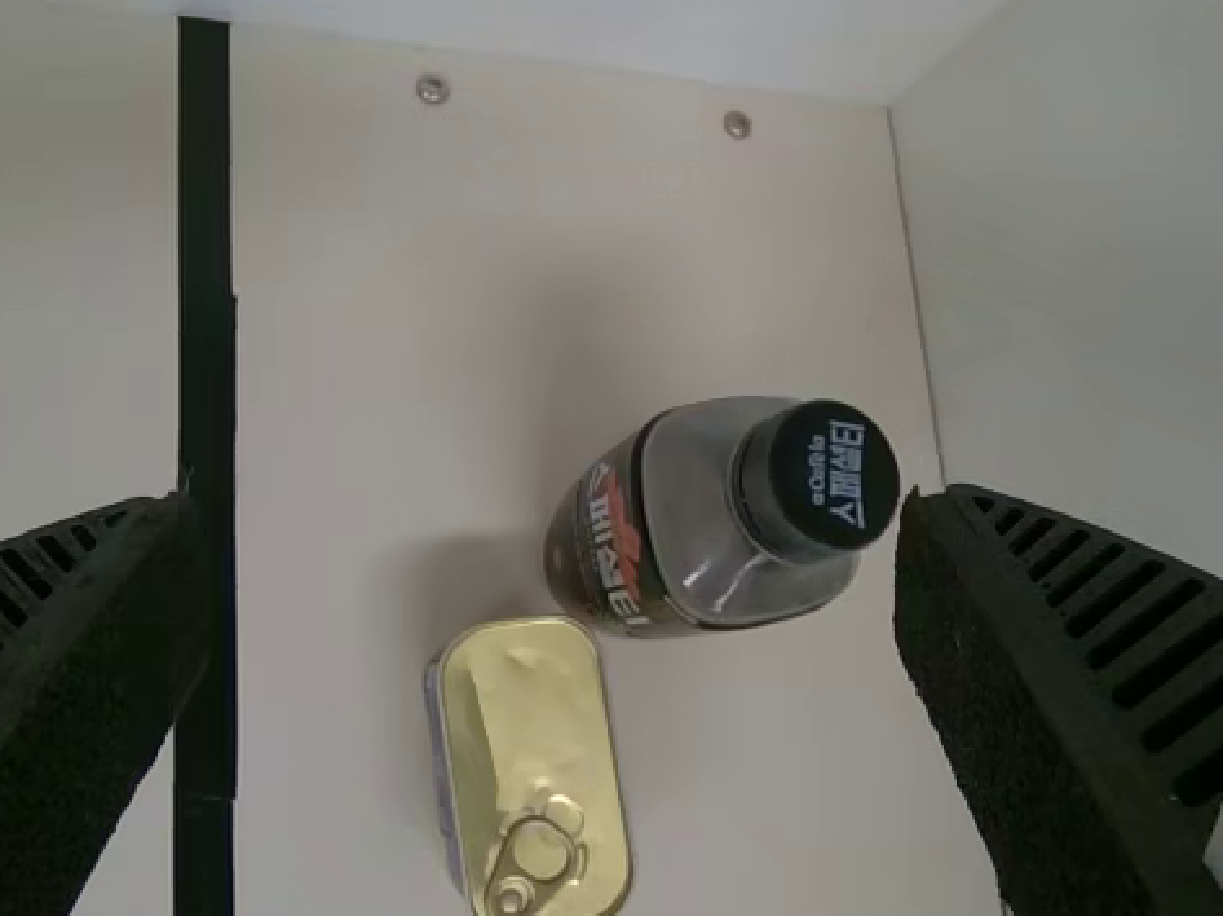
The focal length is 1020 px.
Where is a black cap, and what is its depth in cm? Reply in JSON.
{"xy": [815, 487], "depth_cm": 24.8}
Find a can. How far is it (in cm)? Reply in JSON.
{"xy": [533, 824], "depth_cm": 32.2}
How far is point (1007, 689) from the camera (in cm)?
8.5
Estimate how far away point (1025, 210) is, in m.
0.416
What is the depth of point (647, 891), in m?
0.375
